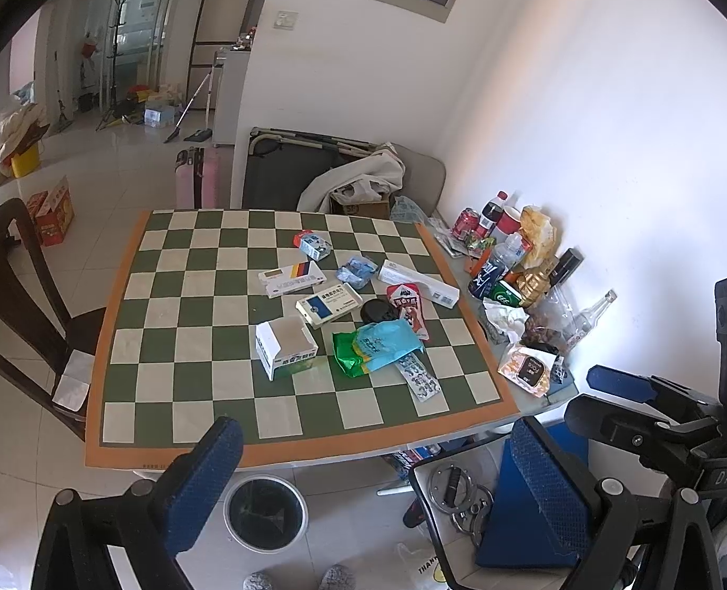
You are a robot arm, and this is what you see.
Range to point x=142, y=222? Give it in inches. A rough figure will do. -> Roughly 29 inches from the viewpoint.
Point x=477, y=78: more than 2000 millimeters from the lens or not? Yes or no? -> No
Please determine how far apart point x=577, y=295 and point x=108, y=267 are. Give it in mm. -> Somewhere around 2169 millimeters.
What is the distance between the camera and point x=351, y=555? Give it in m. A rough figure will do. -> 0.91 meters from the camera.
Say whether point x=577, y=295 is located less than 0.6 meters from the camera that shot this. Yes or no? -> No
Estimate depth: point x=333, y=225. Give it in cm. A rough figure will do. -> Roughly 94 centimeters from the viewpoint.
